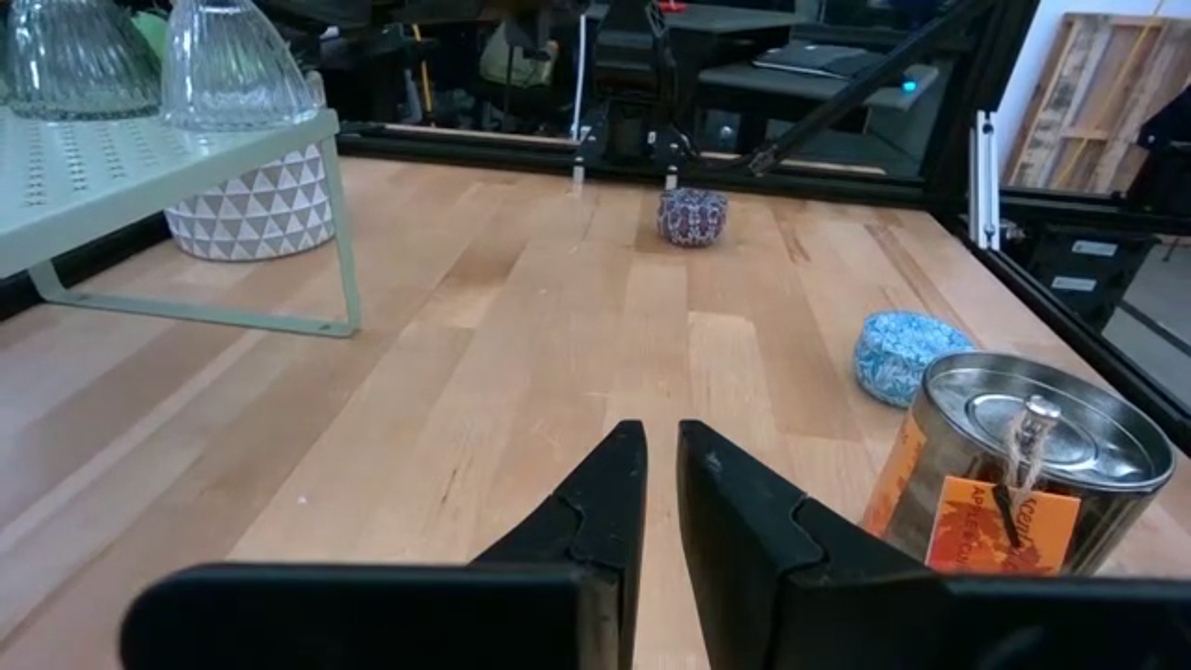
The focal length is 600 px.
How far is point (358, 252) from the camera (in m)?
0.510
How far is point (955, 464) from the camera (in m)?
0.210
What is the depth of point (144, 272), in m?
0.455
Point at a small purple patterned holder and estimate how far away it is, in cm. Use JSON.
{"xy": [693, 213], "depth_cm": 52.2}
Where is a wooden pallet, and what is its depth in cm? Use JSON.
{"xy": [1119, 64], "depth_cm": 315.6}
